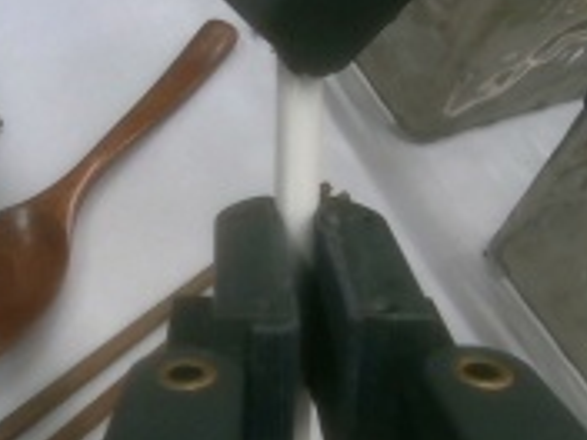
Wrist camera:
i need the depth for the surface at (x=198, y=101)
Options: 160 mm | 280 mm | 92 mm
280 mm
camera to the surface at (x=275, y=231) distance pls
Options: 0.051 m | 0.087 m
0.087 m
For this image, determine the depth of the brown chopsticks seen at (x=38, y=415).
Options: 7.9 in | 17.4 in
7.9 in
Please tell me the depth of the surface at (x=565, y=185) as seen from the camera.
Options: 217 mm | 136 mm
217 mm
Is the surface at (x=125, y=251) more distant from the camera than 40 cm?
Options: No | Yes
No
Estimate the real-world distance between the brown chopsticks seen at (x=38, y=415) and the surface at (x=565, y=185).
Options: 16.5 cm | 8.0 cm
16.5 cm
